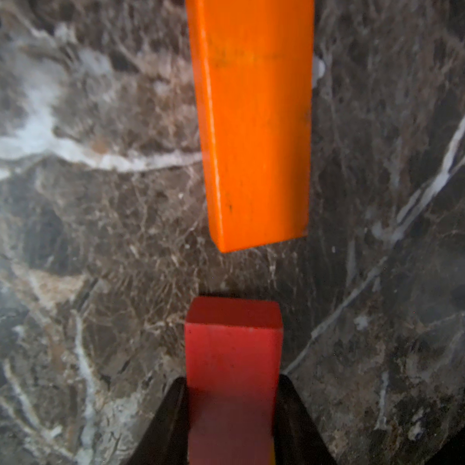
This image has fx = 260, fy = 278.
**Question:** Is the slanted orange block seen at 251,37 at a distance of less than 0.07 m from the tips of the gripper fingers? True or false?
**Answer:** false

